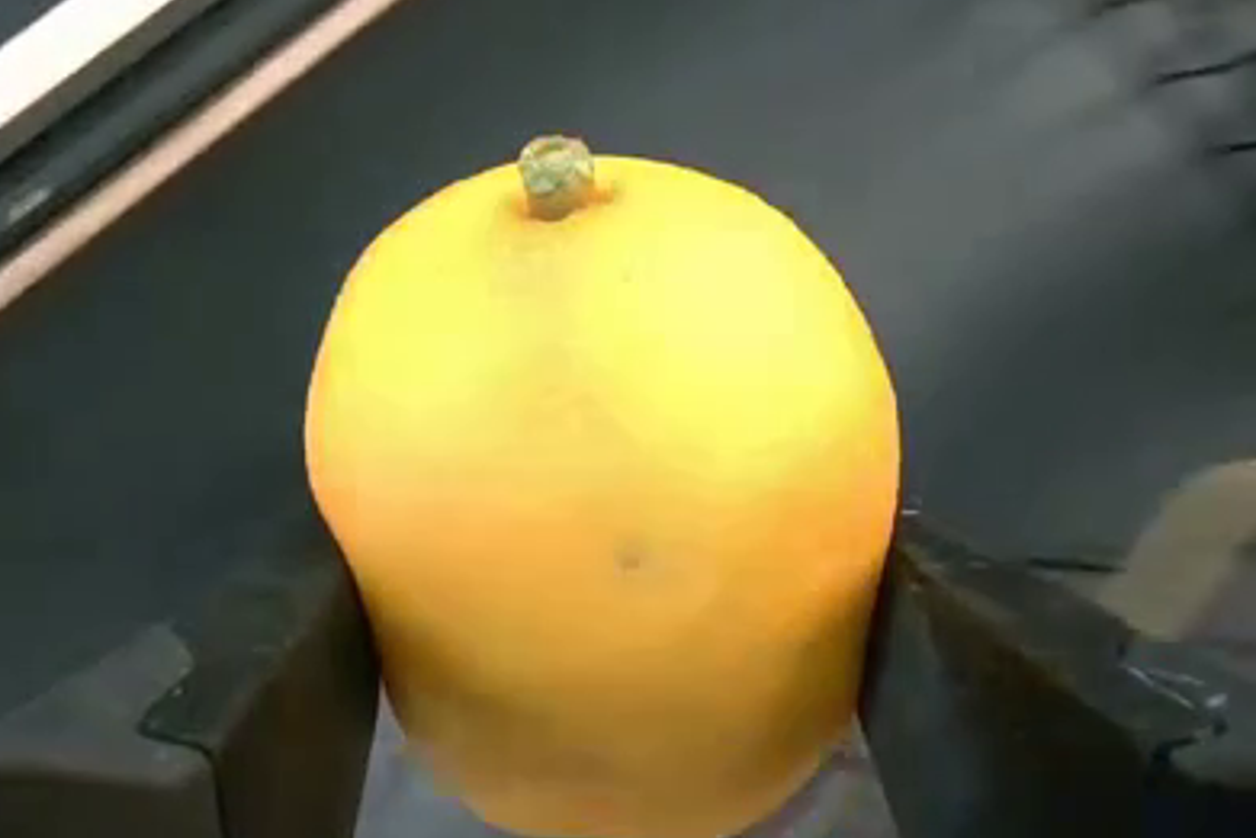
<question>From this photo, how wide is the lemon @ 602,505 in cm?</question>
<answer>5.2 cm</answer>
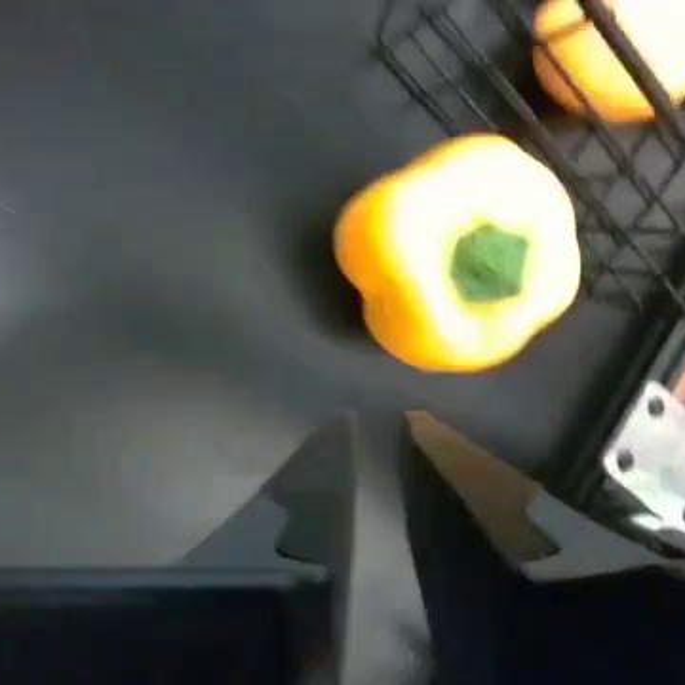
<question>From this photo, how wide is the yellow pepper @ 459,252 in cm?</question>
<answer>8.3 cm</answer>
